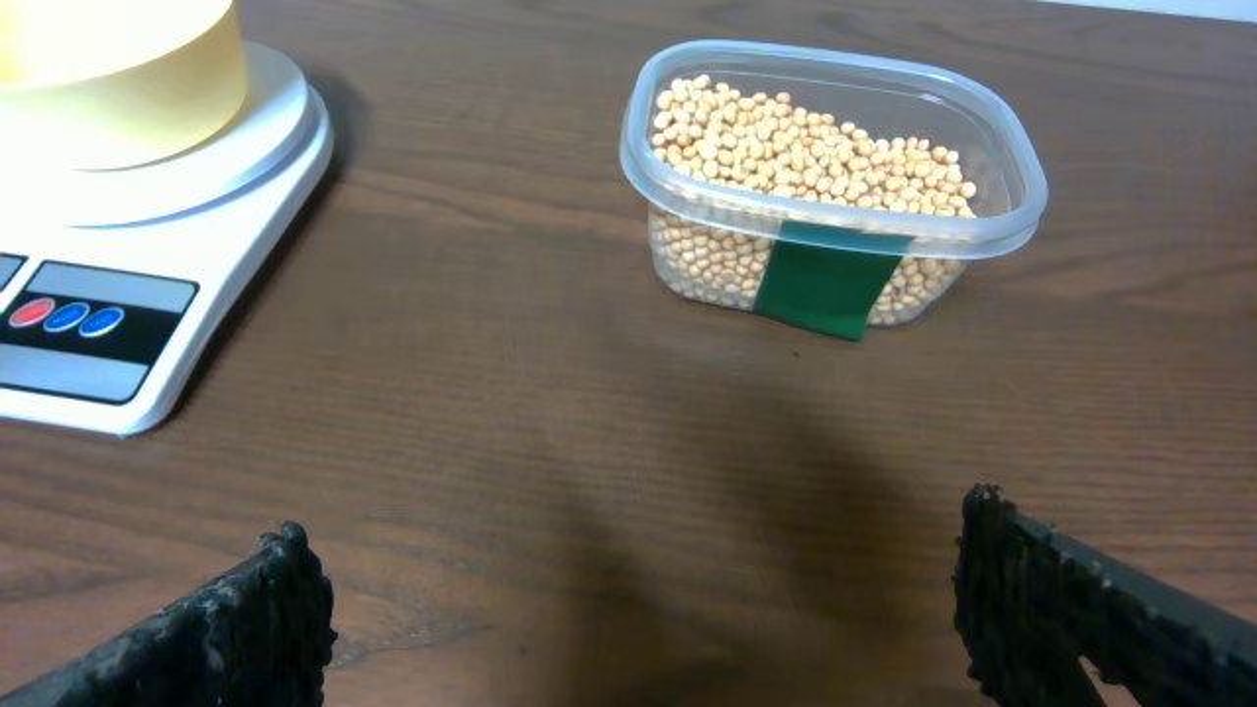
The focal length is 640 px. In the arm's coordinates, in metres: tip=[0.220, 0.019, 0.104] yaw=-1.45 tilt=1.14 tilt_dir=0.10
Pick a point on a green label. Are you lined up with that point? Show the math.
Green label: pixel (827, 277)
Where the gripper would land if it went straight down: below the picture
Offset right in the picture: about 0.082 m
Offset up in the picture: about 0.148 m
Picture right, in the arm's axes = (cos(yaw), sin(yaw)) = (cos(-1.45), sin(-1.45)) = (0.121, -0.993)
Picture up, in the arm's axes = (-sin(yaw), cos(yaw)) = (0.993, 0.121)
Move = offset right * picture right + offset up * picture up = 0.082 * (0.121, -0.993) + 0.148 * (0.993, 0.121) = (0.157, -0.064) m
Target = tip + move = (0.220, 0.019) + (0.157, -0.064) = (0.377, -0.045) m
Distance to move = sqrt(0.157^2 + (-0.064)^2) = 0.170 m
Lined up (within 0.02 m)? 0.170 >= 0.02, so no
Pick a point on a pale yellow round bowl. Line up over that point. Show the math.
Pale yellow round bowl: pixel (124, 75)
Where the gripper would land if it went straight down: below the picture
Offset right in the picture: about -0.184 m
Offset up in the picture: about 0.191 m
Picture right, in the arm's axes = (cos(yaw), sin(yaw)) = (cos(-1.45), sin(-1.45)) = (0.121, -0.993)
Picture up, in the arm's axes = (-sin(yaw), cos(yaw)) = (0.993, 0.121)
Move = offset right * picture right + offset up * picture up = -0.184 * (0.121, -0.993) + 0.191 * (0.993, 0.121) = (0.167, 0.206) m
Target = tip + move = (0.220, 0.019) + (0.167, 0.206) = (0.387, 0.225) m
Distance to move = sqrt(0.167^2 + 0.206^2) = 0.265 m
Lined up already (within 0.02 m)? 0.265 >= 0.02, so no
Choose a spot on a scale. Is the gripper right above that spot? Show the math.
Scale: pixel (138, 244)
Where the gripper would land if it went straight down: below the picture
Offset right in the picture: about -0.198 m
Offset up in the picture: about 0.165 m
Picture right, in the arm's axes = (cos(yaw), sin(yaw)) = (cos(-1.45), sin(-1.45)) = (0.121, -0.993)
Picture up, in the arm's axes = (-sin(yaw), cos(yaw)) = (0.993, 0.121)
Move = offset right * picture right + offset up * picture up = -0.198 * (0.121, -0.993) + 0.165 * (0.993, 0.121) = (0.140, 0.217) m
Target = tip + move = (0.220, 0.019) + (0.140, 0.217) = (0.360, 0.236) m
Distance to move = sqrt(0.140^2 + 0.217^2) = 0.258 m
Lined up (within 0.02 m)? 0.258 >= 0.02, so no
